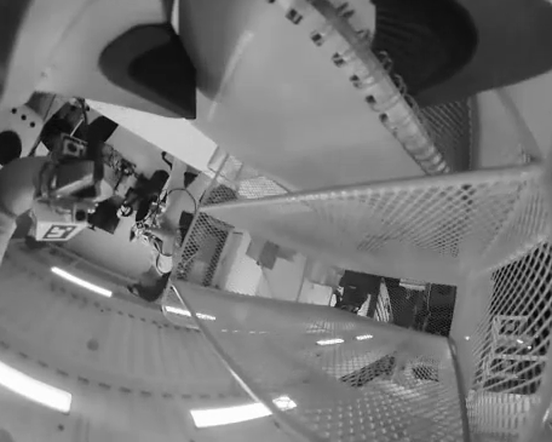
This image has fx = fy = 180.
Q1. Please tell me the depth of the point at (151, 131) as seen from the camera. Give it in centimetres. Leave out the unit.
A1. 36.3

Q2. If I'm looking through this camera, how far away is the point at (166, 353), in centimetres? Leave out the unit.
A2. 239.6

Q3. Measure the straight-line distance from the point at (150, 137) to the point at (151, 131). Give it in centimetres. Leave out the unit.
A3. 3.4

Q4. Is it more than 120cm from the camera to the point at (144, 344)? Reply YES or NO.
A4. YES.

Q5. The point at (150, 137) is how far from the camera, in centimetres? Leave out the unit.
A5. 38.9

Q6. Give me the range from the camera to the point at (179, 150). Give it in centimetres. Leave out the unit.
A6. 41.9

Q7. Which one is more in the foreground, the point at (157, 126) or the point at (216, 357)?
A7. point at (157, 126)

